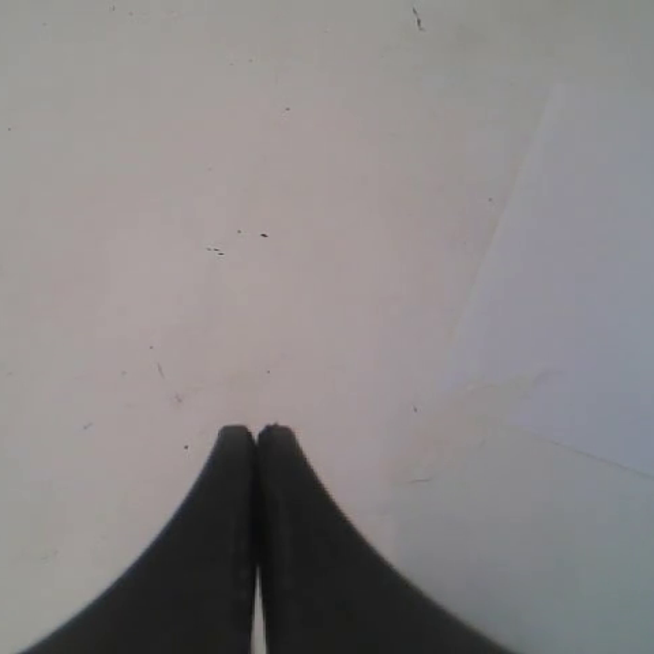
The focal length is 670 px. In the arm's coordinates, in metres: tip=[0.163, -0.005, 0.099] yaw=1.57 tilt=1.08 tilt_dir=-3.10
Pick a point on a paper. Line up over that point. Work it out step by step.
Paper: at (577, 307)
Spot straight below the gripper: (279, 646)
Offset right in the picture ≈ 0.125 m
Offset up in the picture ≈ 0.123 m
Picture right, in the arm's axes = (cos(yaw), sin(yaw)) = (cos(1.57), sin(1.57)) = (0.001, 1.000)
Picture up, in the arm's axes = (-sin(yaw), cos(yaw)) = (-1.000, 0.001)
Move = offset right × picture right + offset up × picture up = 0.125 × (0.001, 1.000) + 0.123 × (-1.000, 0.001) = (-0.123, 0.125) m
New position = tip + move = (0.163, -0.005) + (-0.123, 0.125) = (0.040, 0.120) m
Length of the move = √((-0.123)² + 0.125²) = 0.175 m
Lined up already (within 0.02 m)? 0.175 ≥ 0.02, so no
